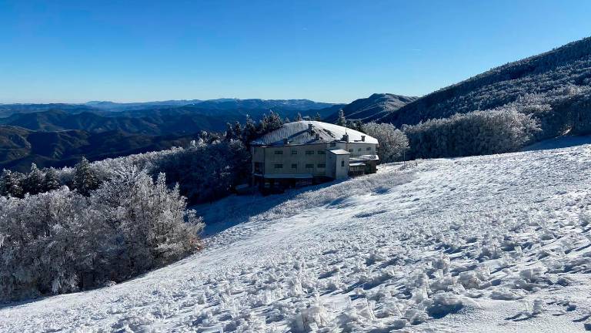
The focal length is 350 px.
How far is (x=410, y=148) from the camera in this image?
7825 cm

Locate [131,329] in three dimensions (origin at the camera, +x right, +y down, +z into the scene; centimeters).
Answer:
(-480, 476, 1027)

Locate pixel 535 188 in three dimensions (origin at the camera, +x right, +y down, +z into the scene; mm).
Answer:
(14183, 1293, 20719)

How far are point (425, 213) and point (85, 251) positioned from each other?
24744 mm

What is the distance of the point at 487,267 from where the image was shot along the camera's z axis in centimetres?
866

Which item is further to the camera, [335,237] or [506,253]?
[335,237]

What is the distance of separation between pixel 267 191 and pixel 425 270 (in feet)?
143

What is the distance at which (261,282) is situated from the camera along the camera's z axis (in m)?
13.1

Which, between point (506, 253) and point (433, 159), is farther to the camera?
point (433, 159)

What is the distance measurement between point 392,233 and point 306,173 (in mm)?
36882

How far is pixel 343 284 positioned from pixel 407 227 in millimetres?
8523

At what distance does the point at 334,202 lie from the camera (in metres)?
38.3

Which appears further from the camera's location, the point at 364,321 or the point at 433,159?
the point at 433,159

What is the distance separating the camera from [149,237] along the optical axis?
27609 mm

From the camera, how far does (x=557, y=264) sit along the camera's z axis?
25.7 feet

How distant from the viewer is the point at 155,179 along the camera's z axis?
72.4 metres

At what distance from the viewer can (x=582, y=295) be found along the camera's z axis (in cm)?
625

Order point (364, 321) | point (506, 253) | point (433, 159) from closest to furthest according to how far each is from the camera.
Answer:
point (364, 321), point (506, 253), point (433, 159)

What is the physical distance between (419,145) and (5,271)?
239ft

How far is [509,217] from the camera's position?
14.0 metres

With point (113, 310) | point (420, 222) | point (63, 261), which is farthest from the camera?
point (63, 261)

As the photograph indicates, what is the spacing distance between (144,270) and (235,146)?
41408 mm

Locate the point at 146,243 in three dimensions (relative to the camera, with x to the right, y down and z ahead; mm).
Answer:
(-11842, 6089, 27938)
